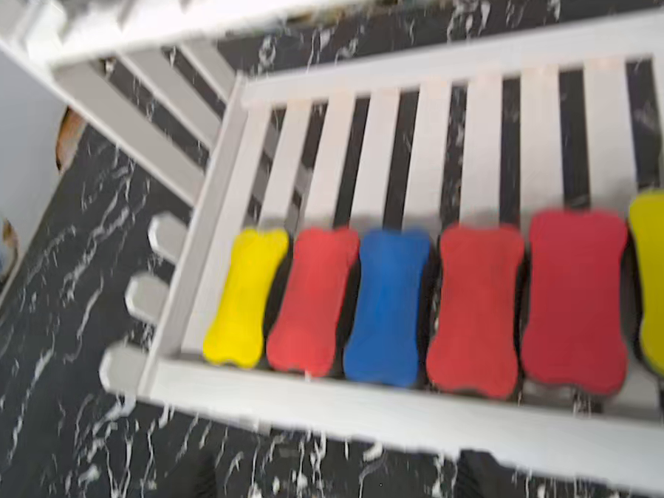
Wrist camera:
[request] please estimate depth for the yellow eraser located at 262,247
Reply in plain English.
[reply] Roughly 27.3 centimetres.
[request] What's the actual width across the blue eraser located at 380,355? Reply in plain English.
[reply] 3.1 centimetres
